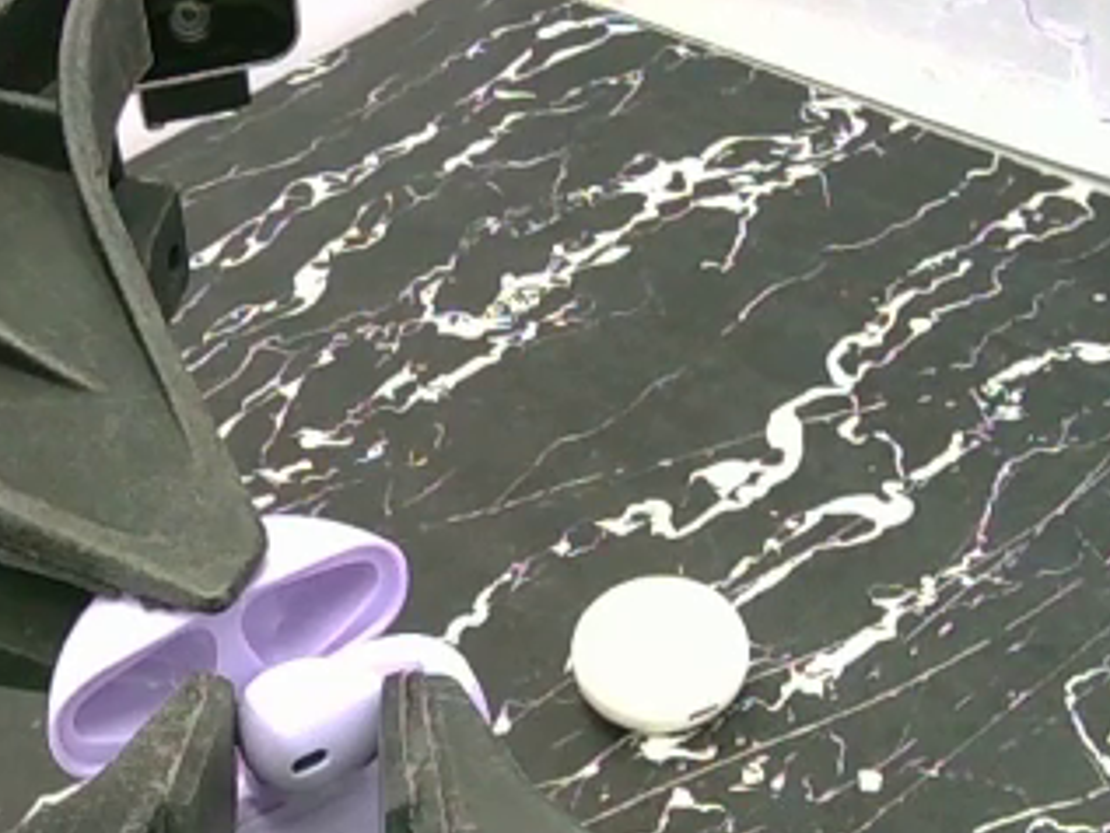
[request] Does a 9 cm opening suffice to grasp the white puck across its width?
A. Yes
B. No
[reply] A
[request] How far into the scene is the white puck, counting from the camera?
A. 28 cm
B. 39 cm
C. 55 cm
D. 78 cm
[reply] B
